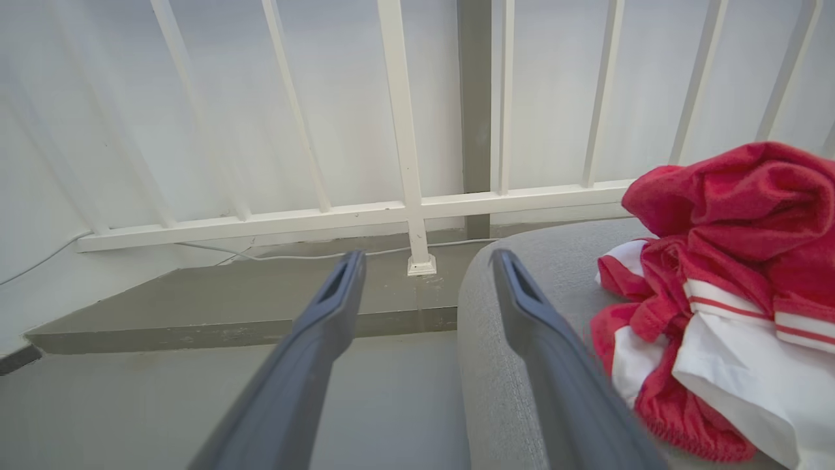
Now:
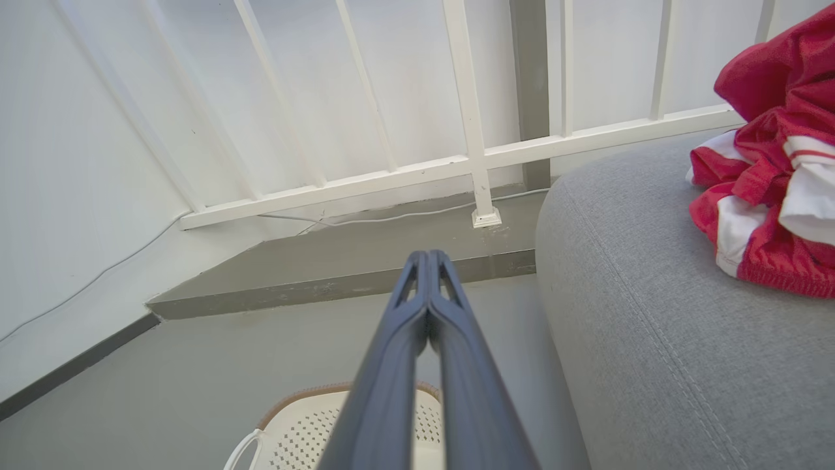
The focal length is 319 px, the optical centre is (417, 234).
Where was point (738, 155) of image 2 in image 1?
[643, 273]
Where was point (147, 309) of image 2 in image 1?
[26, 341]
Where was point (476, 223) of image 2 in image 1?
[410, 271]
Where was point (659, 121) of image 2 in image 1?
[588, 189]
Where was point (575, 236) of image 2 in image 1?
[485, 325]
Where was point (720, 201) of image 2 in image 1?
[617, 331]
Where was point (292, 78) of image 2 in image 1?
[228, 98]
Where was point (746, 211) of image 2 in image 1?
[644, 344]
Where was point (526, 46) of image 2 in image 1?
[471, 100]
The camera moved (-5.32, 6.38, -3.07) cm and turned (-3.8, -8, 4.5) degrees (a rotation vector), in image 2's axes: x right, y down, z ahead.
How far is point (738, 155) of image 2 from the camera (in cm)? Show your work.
In image 1: (643, 273)
Lens distortion: too large to triangulate
Depth by eye ≈ 24.7 cm
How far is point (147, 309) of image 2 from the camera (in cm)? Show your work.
In image 1: (26, 341)
Lens distortion: too large to triangulate
Depth by eye ≈ 90.0 cm
